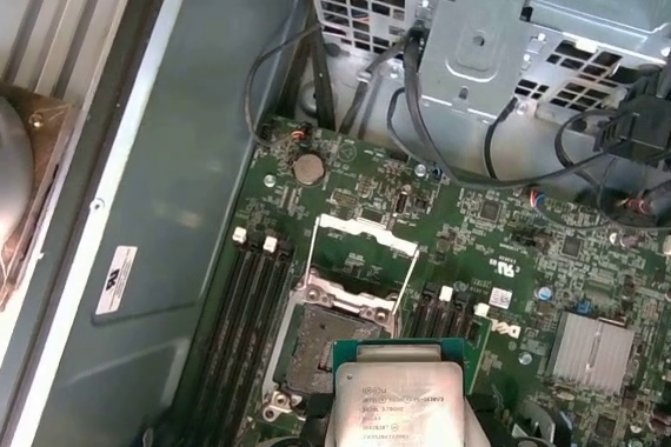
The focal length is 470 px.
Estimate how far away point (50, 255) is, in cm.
16.1
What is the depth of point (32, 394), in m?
0.159
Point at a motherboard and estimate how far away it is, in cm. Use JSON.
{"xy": [351, 244], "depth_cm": 30.9}
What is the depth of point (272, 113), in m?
0.324
